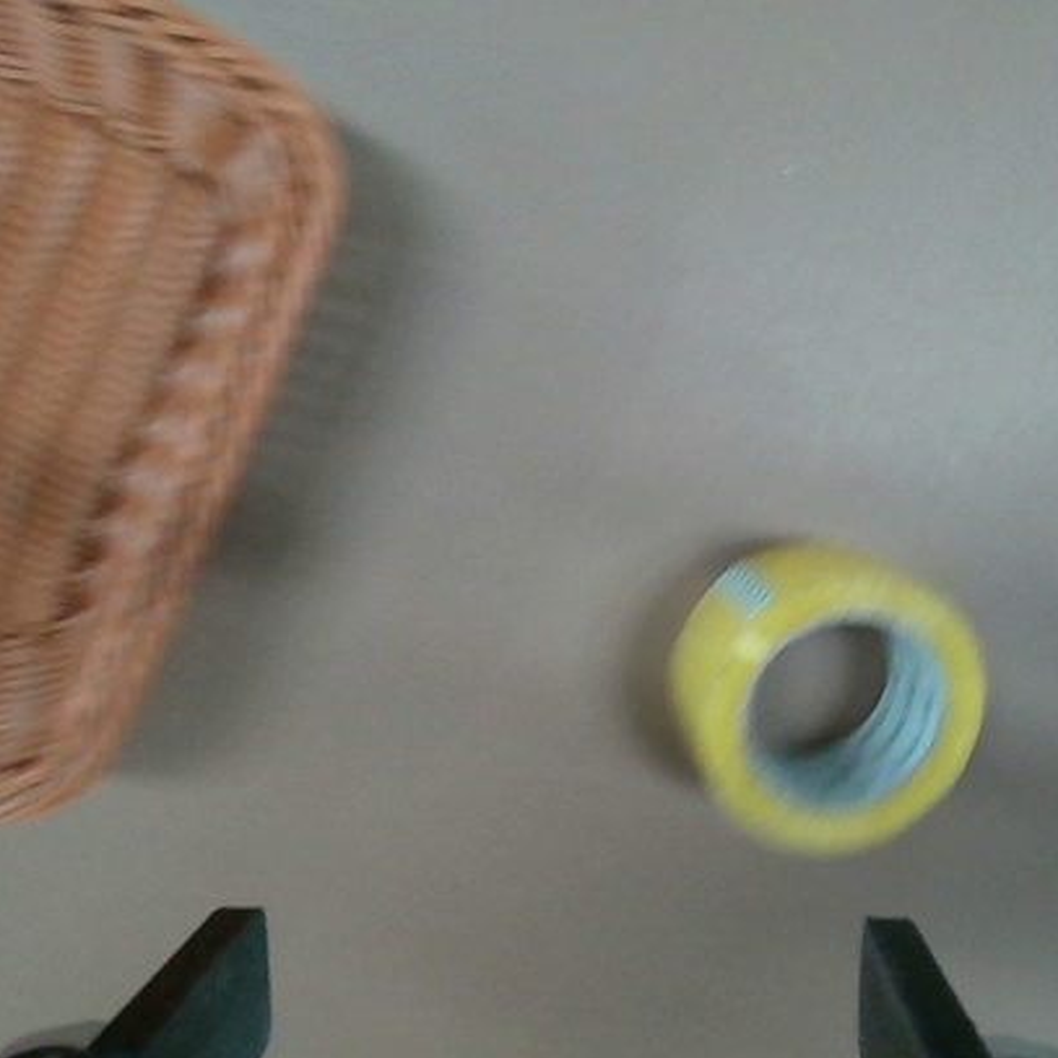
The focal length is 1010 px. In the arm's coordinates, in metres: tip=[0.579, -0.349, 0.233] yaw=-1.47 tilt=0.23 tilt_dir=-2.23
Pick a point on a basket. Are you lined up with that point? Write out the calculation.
Basket: at (63, 201)
Going straight down, the gripper lands at: (500, 613)
Offset right in the picture: about -0.134 m
Offset up in the picture: about 0.148 m
Picture right, in the arm's axes = (cos(yaw), sin(yaw)) = (cos(-1.47), sin(-1.47)) = (0.101, -0.995)
Picture up, in the arm's axes = (-sin(yaw), cos(yaw)) = (0.995, 0.101)
Move = offset right * picture right + offset up * picture up = -0.134 * (0.101, -0.995) + 0.148 * (0.995, 0.101) = (0.134, 0.148) m
Goal = tip + move = (0.579, -0.349) + (0.134, 0.148) = (0.713, -0.201) m
Length of the move = sqrt(0.134^2 + 0.148^2) = 0.200 m
Lined up (within 0.02 m)? 0.200 >= 0.02, so no
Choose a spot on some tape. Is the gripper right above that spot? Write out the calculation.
Tape: at (838, 799)
Going straight down, the gripper lands at: (500, 613)
Offset right in the picture: about 0.121 m
Offset up in the picture: about -0.072 m
Picture right, in the arm's axes = (cos(yaw), sin(yaw)) = (cos(-1.47), sin(-1.47)) = (0.101, -0.995)
Picture up, in the arm's axes = (-sin(yaw), cos(yaw)) = (0.995, 0.101)
Move = offset right * picture right + offset up * picture up = 0.121 * (0.101, -0.995) + (-0.072) * (0.995, 0.101) = (-0.059, -0.128) m
Goal = tip + move = (0.579, -0.349) + (-0.059, -0.128) = (0.520, -0.477) m
Length of the move = sqrt((-0.059)^2 + (-0.128)^2) = 0.141 m
Lined up (within 0.02 m)? 0.141 >= 0.02, so no
